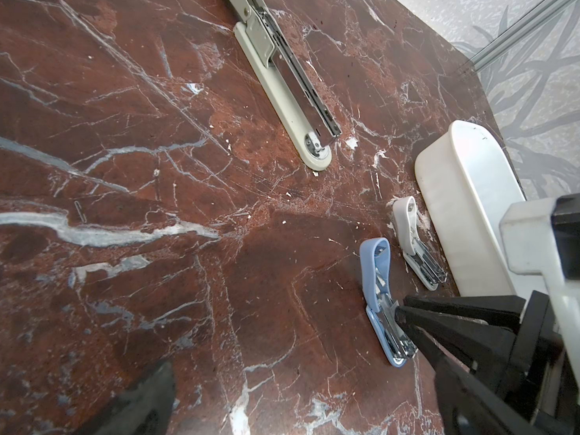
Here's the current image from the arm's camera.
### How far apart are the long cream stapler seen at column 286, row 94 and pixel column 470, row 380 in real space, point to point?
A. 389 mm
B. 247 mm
B

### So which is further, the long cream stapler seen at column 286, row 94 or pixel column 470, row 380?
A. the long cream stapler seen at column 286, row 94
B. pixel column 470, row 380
A

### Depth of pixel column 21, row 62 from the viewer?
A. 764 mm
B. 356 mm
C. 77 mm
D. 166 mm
D

